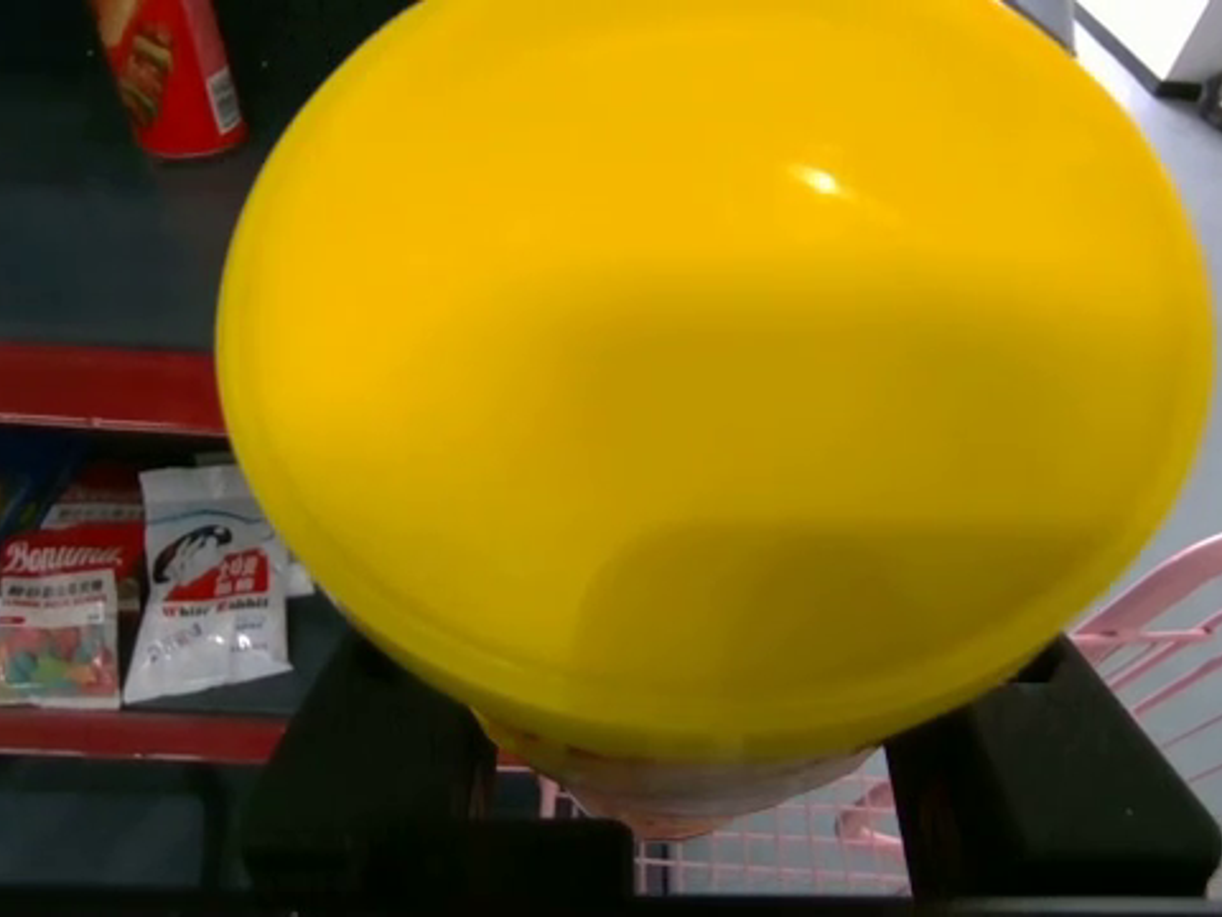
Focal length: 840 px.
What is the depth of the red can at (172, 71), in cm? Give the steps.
Physical size: about 6.3 cm
Endpoints: (118, 87), (226, 56)
Size in the image = sqrt((226 - 118)^2 + (87 - 56)^2) = 112 px
Depth = focal length * physical size / size in the image = 840 * 6.3 / 112 = 47.2 cm
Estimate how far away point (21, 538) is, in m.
0.760
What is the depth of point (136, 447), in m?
0.863
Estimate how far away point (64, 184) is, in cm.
48.9
